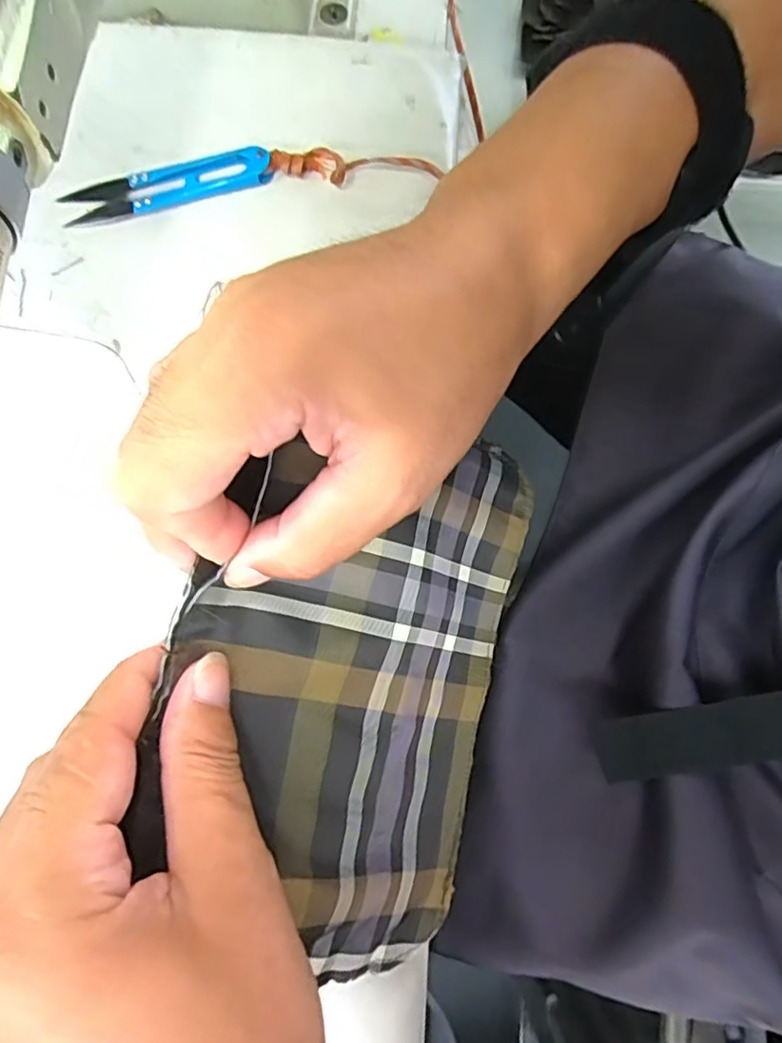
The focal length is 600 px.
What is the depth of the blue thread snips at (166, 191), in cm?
29.0
